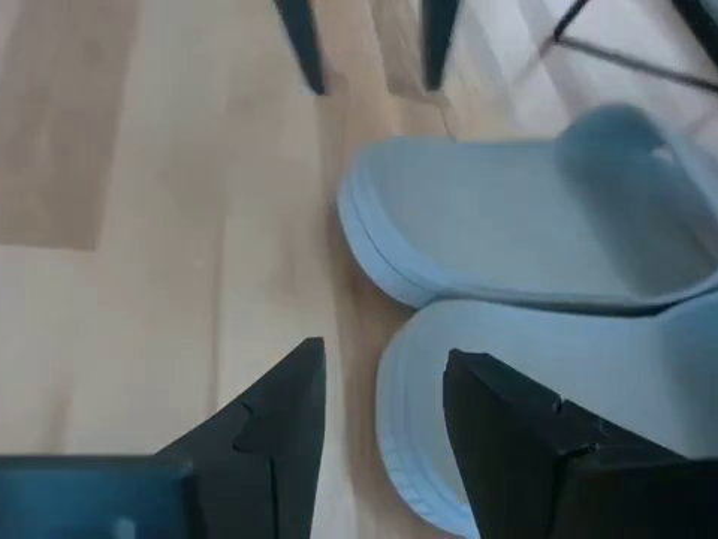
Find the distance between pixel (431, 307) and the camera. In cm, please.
It's roughly 16.9 centimeters from the lens.
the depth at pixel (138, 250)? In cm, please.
Estimated at 17.2 centimeters.
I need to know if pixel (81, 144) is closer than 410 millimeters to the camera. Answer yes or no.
yes
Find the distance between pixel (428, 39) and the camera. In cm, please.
Roughly 13.9 centimeters.
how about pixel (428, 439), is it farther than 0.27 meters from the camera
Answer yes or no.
no
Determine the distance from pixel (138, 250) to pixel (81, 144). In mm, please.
53 millimeters
